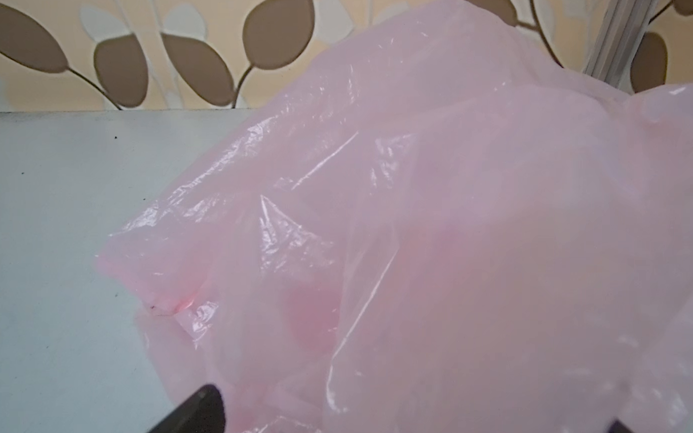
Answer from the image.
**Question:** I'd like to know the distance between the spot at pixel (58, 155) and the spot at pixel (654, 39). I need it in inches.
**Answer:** 27.5

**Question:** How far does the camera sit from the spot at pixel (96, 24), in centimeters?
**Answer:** 44.9

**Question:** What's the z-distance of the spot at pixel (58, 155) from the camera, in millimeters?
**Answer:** 421

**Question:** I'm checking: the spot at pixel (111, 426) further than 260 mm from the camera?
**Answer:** Nope

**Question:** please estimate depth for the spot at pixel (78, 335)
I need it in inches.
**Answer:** 9.4

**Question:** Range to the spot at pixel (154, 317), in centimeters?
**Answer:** 24.9

